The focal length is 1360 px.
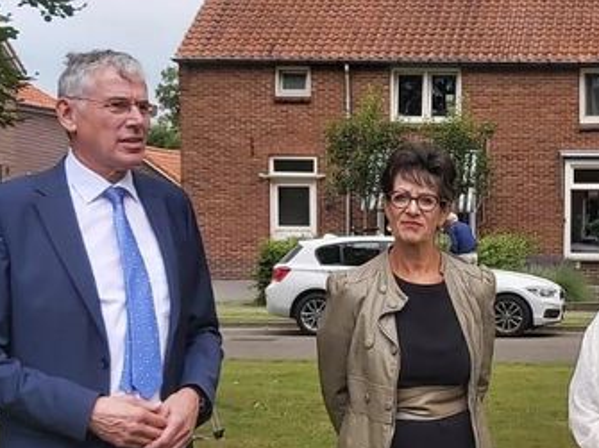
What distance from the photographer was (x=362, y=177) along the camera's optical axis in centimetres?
2705

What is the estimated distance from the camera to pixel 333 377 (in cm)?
374

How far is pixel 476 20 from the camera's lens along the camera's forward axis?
3161 centimetres

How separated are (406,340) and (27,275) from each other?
0.97 meters

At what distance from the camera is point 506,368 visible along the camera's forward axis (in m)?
14.9

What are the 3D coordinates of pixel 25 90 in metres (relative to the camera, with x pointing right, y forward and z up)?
(-1.93, 10.50, 0.96)

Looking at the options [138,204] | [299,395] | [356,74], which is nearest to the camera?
[138,204]

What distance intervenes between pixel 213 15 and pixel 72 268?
98.0 feet

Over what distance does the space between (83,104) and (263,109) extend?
1110 inches

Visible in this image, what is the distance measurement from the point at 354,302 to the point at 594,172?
26.9 meters

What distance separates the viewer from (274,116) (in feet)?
103

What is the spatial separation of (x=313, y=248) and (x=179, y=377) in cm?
1766

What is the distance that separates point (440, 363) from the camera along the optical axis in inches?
143

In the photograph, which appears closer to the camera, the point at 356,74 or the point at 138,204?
the point at 138,204

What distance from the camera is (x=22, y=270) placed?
3.31 metres

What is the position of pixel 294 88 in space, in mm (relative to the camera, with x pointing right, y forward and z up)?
(-64, 31456, 3053)

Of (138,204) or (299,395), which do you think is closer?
(138,204)

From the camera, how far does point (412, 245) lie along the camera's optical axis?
146 inches

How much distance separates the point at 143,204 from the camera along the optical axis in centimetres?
348

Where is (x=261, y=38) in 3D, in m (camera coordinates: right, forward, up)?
(-0.78, 31.87, 4.20)

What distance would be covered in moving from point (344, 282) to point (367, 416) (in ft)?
1.25

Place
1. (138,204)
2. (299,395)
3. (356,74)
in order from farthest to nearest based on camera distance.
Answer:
(356,74) → (299,395) → (138,204)
